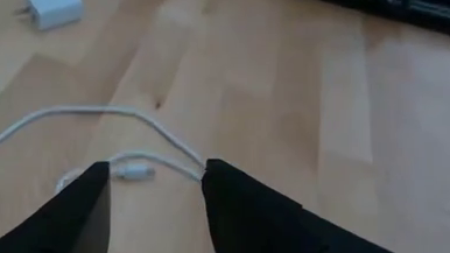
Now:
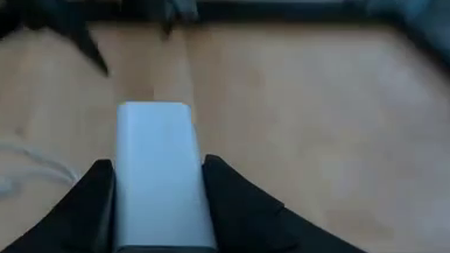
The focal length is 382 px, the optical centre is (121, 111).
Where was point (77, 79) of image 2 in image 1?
[230, 49]
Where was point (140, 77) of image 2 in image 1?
[307, 68]
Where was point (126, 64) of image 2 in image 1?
[291, 45]
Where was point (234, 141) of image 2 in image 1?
[425, 199]
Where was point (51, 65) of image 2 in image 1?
[200, 21]
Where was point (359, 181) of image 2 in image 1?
out of view
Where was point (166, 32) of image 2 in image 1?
[345, 13]
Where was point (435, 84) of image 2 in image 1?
out of view
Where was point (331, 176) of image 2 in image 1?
out of view
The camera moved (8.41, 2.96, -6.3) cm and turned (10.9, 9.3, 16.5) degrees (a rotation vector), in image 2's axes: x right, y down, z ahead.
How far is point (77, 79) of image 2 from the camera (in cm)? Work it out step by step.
Match in image 1: (230, 49)
Lens distortion: small
Corrected for the turn = (230, 49) rotated by (-10.9, -9.3, -16.5) degrees = (154, 104)
Shift in x = 154 − 77 = 77 px
Pixels from centre = 154 − 121 = 33 px
Depth = (focal length × move right − pixels from centre × move ahead) ÷ shift = (382 × 8.41 − 33 × (-6.3)) ÷ 77 = (3212.62 − (-207.9)) ÷ 77 = 3420.52 ÷ 77 = 44.4 cm
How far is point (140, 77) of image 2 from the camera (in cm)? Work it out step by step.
Match in image 1: (307, 68)
Lens distortion: small
Corrected for the turn = (307, 68) rotated by (-10.9, -9.3, -16.5) degrees = (226, 102)
Shift in x = 226 − 140 = 86 px
Pixels from centre = 226 − 121 = 105 px
Depth = (focal length × move right − pixels from centre × move ahead) ÷ shift = (382 × 8.41 − 105 × (-6.3)) ÷ 86 = (3212.62 − (-661.5)) ÷ 86 = 3874.12 ÷ 86 = 45.0 cm
